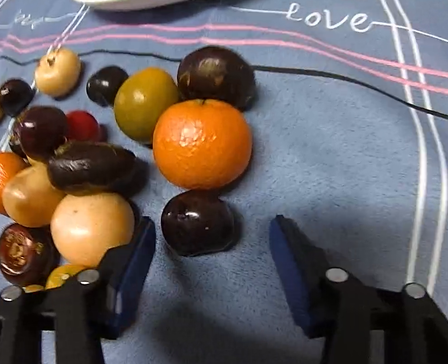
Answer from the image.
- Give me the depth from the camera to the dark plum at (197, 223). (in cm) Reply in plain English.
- The distance from the camera to the dark plum at (197, 223) is 11.4 cm.
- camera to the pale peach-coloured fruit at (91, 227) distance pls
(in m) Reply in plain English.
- From the lens, the pale peach-coloured fruit at (91, 227) is about 0.116 m away.
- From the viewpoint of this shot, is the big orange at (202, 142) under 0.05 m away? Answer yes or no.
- No.
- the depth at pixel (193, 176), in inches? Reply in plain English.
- The depth of pixel (193, 176) is 4.6 in.
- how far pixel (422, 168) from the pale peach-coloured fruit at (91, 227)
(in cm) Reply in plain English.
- Pixel (422, 168) and the pale peach-coloured fruit at (91, 227) sit about 16.5 cm from each other.
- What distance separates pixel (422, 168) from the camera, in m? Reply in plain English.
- Along the camera's viewing axis, pixel (422, 168) is 0.118 m out.
